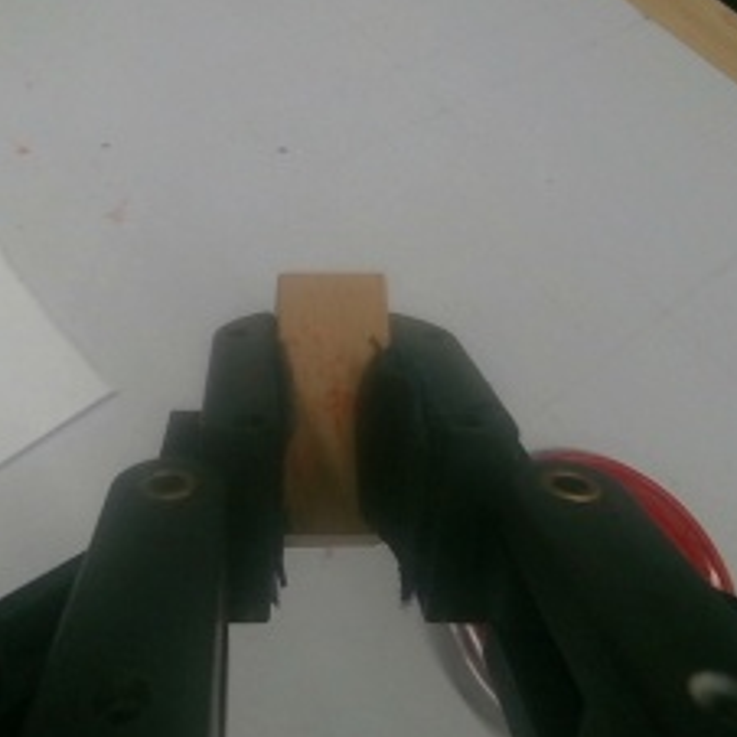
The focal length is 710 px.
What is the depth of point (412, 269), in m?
0.251
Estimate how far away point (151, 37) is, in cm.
29.2
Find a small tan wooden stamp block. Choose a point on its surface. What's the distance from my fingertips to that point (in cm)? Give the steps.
Where the fingertips would meet: pixel (325, 396), depth ≈ 11.2 cm
Small tan wooden stamp block: pixel (330, 392), depth ≈ 10.1 cm
Forward = object depth - fingertip depth = 10.1 - 11.2 = -1.1 cm
Right of the fingertips ≈ 0.0 cm
Down from the fingertips ≈ -0.1 cm
Total distance = √(forward² + right² + down²) = √((-1.1)² + 0.0² + (-0.1)²) = 1.1 cm
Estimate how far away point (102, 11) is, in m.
0.296
